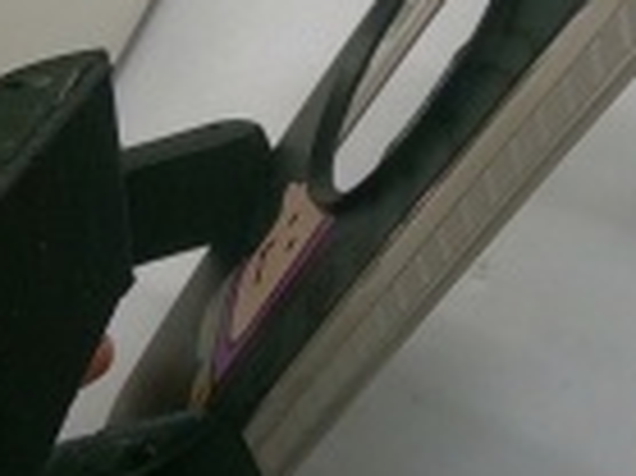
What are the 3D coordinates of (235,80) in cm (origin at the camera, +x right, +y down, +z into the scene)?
(-2.6, -5.1, 31.8)

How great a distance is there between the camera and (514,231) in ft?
0.77

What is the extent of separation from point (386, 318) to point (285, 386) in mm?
19

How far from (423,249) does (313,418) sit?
0.102ft

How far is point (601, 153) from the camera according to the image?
0.23 meters

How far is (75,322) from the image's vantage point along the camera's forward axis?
0.09 metres

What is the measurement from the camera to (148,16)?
363 millimetres

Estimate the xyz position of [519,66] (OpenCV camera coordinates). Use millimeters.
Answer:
(25, -21, 120)

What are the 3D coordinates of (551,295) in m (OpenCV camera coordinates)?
(0.053, 0.013, 0.223)

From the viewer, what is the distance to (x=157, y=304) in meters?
0.30

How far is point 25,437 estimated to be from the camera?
84mm

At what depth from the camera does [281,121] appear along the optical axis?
0.30 m

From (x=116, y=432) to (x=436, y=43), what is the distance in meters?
0.16

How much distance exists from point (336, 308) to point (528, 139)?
0.117 ft

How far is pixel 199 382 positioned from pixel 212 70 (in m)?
0.17

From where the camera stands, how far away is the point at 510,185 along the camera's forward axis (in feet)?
0.40

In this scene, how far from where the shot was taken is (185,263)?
29.6cm
